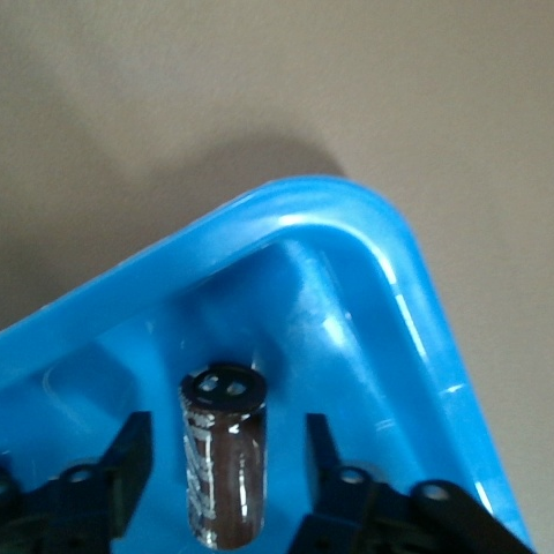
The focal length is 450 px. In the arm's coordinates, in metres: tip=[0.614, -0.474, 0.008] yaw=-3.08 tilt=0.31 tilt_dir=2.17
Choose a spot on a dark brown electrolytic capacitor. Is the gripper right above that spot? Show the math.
Dark brown electrolytic capacitor: at (222, 462)
Going straight down, the gripper lands at: (227, 450)
Error right in the image: about -0.003 m
Error up in the image: about 0.008 m, ignoring height (the point only appears below the landing spot because of the viewpoint)
Image right, in the arm's axes = (cos(yaw), sin(yaw)) = (cos(-3.08), sin(-3.08)) = (-0.998, -0.062)
Image up, in the arm's axes = (-sin(yaw), cos(yaw)) = (0.062, -0.998)
Move = error right * image right + error up * image up = -0.003 * (-0.998, -0.062) + 0.008 * (0.062, -0.998) = (0.003, -0.008) m
Target = tip + move = (0.614, -0.474) + (0.003, -0.008) = (0.617, -0.482) m
Length of the move = sqrt(0.003^2 + (-0.008)^2) = 0.009 m
Lined up (within 0.02 m)? 0.009 < 0.02, so yes
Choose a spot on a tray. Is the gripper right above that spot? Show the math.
Tray: at (264, 219)
Going straight down, the gripper lands at: (227, 450)
Error right in the image: about 0.011 m
Error up in the image: about 0.091 m
Image right, in the arm's axes = (cos(yaw), sin(yaw)) = (cos(-3.08), sin(-3.08)) = (-0.998, -0.062)
Image up, in the arm's axes = (-sin(yaw), cos(yaw)) = (0.062, -0.998)
Move = error right * image right + error up * image up = 0.011 * (-0.998, -0.062) + 0.091 * (0.062, -0.998) = (-0.005, -0.091) m
Target = tip + move = (0.614, -0.474) + (-0.005, -0.091) = (0.609, -0.565) m
Length of the move = sqrt((-0.005)^2 + (-0.091)^2) = 0.091 m
Lined up (within 0.02 m)? 0.091 >= 0.02, so no
